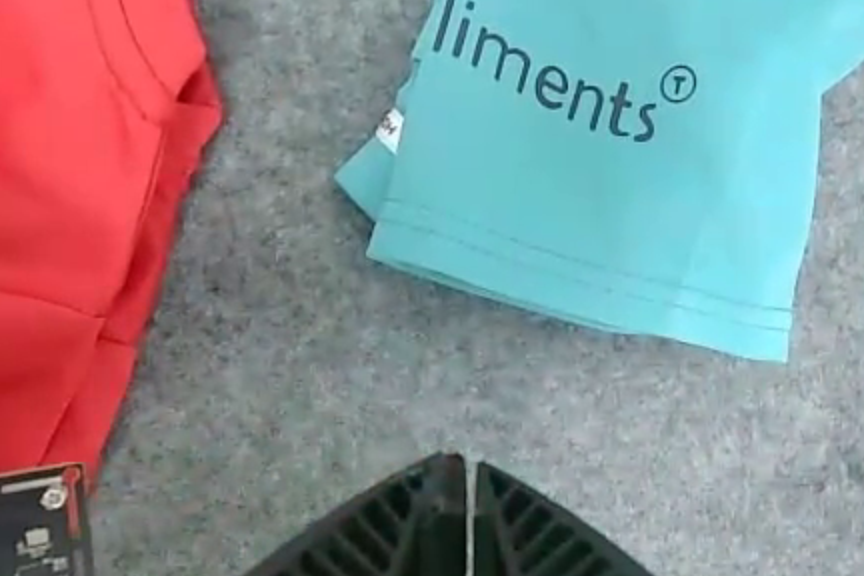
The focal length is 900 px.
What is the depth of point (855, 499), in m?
0.35
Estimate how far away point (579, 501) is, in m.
0.31
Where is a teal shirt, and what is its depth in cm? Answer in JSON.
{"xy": [651, 155], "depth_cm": 28.8}
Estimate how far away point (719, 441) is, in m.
0.33
